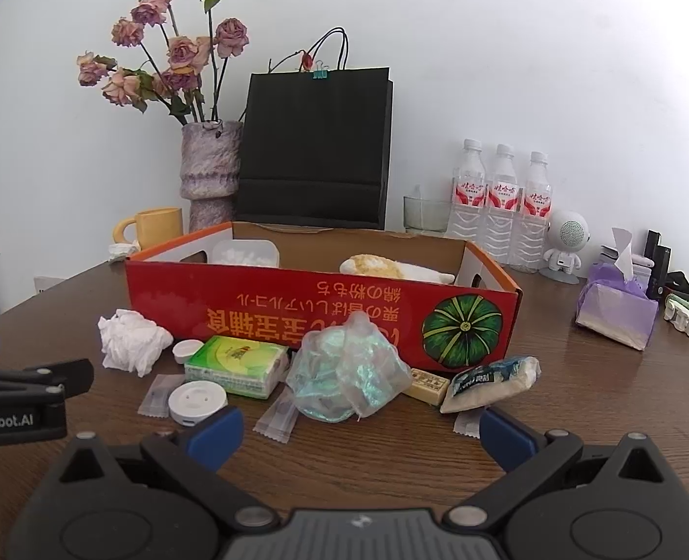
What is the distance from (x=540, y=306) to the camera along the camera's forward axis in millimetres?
450

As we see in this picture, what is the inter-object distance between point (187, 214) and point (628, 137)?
3.185ft

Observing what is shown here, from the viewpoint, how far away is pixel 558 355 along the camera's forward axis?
316 millimetres

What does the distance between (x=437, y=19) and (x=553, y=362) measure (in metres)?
0.649

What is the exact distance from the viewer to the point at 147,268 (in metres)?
0.277

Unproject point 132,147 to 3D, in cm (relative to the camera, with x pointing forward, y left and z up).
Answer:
(77.3, 54.0, 35.3)

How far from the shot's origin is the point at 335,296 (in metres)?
0.259

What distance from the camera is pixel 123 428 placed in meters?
0.191

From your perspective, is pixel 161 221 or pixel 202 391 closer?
pixel 202 391

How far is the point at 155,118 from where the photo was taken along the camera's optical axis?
2.431ft

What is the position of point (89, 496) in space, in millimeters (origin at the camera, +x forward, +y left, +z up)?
(47, 50, -39)

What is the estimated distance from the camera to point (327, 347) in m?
0.222

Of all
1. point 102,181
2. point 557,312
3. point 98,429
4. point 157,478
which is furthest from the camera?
point 102,181

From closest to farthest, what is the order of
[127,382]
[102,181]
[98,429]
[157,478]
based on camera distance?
1. [157,478]
2. [98,429]
3. [127,382]
4. [102,181]

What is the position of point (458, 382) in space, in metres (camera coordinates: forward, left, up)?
(0.229, -0.077, -0.068)

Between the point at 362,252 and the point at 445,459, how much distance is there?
326mm

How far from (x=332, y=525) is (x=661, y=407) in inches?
13.51

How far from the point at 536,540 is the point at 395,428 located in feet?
0.595

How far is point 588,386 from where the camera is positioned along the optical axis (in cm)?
26.0

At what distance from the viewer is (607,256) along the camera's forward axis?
22.25 inches

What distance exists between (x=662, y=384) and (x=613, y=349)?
0.261 feet

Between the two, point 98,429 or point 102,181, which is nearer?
point 98,429

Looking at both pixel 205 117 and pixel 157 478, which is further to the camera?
pixel 205 117
